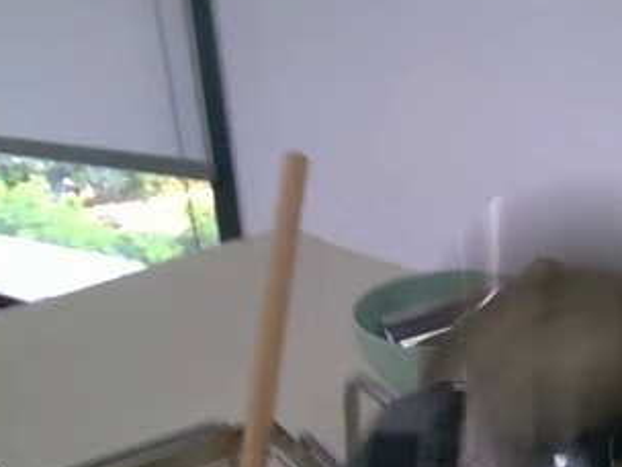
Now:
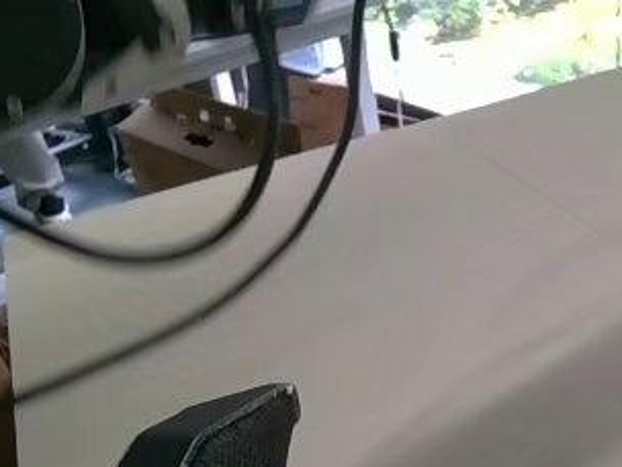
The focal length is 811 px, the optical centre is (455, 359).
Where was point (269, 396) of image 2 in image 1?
on the gripper
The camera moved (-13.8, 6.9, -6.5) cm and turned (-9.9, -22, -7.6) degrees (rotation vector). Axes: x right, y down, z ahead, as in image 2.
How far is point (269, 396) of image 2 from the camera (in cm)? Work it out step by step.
Match in image 1: it moves with the camera, so can't triangulate
Depth by eye ~ 9.3 cm
